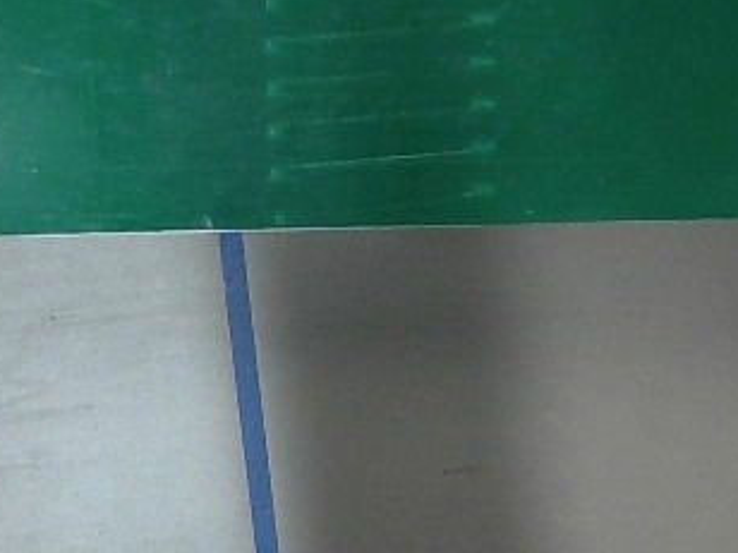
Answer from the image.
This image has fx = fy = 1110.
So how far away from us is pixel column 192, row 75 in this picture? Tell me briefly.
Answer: 39.0cm.
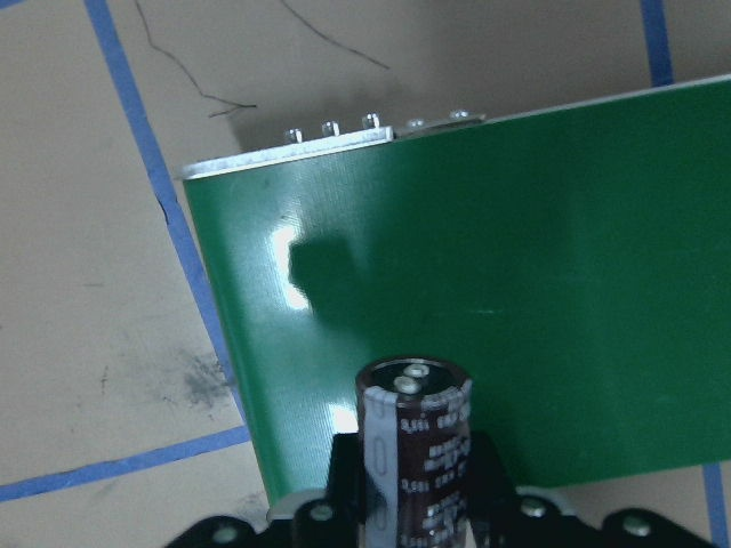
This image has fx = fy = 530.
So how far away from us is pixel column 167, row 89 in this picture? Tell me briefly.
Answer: 25.1cm.
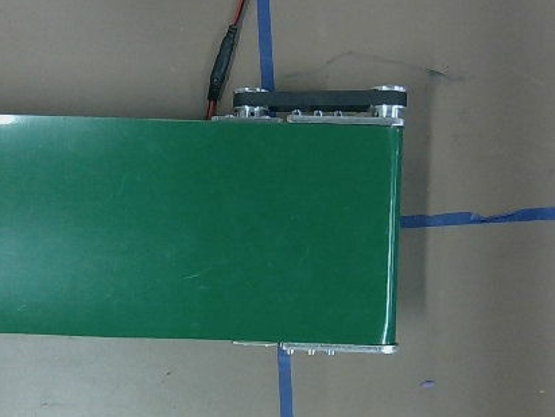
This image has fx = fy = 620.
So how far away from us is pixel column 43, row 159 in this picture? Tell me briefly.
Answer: 42.7cm.
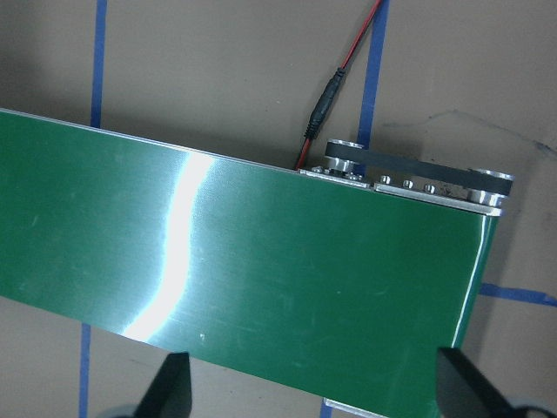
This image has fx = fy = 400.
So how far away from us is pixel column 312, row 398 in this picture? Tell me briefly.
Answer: 36.8cm.
